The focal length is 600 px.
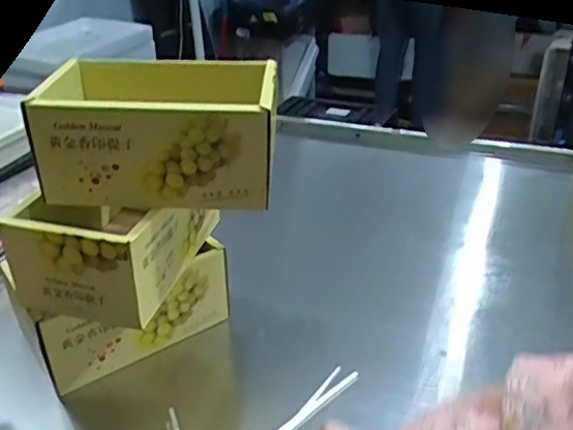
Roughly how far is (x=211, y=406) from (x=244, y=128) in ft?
1.298

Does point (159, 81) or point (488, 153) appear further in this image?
point (488, 153)

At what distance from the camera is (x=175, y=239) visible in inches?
25.87

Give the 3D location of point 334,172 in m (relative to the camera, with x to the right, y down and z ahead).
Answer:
(0.123, -0.110, 1.536)

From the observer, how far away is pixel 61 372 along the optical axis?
66.1 cm

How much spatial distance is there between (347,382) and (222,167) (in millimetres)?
285

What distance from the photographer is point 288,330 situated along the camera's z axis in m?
0.764

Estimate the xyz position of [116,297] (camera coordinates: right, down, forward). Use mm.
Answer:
(-167, 81, 591)

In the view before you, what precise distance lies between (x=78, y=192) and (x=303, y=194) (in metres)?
1.122

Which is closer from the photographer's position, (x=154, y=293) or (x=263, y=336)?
(x=154, y=293)

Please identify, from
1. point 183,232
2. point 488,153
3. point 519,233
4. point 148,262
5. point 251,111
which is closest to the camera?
point 251,111

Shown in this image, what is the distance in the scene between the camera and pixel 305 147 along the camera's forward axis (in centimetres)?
155.1

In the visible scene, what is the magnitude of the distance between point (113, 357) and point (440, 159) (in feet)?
2.669

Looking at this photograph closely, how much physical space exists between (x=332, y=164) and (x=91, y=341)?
0.952 m

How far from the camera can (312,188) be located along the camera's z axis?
1.646 m

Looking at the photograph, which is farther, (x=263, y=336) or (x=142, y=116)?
(x=263, y=336)

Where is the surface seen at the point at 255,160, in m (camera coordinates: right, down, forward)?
(-0.029, -0.052, 0.580)

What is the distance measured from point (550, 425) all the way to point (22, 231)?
0.491 m

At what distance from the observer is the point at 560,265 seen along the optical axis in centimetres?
79.2

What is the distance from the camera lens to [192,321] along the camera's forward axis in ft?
2.459

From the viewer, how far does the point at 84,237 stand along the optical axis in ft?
1.834

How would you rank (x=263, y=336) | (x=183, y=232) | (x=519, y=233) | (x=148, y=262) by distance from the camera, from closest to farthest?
(x=148, y=262) → (x=183, y=232) → (x=263, y=336) → (x=519, y=233)

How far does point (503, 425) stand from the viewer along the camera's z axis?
26.9cm
